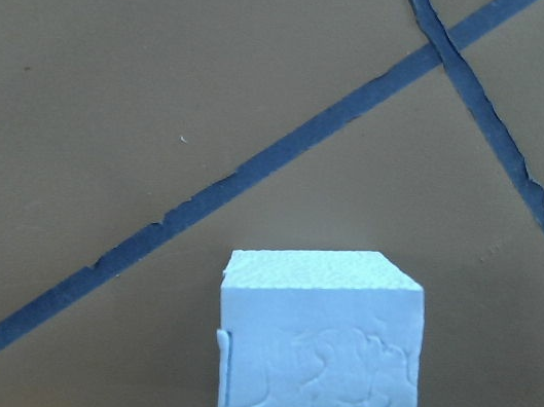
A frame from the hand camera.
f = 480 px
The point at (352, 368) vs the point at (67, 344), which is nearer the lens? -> point at (352, 368)
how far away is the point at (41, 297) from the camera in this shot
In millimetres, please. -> 195
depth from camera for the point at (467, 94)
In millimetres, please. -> 190
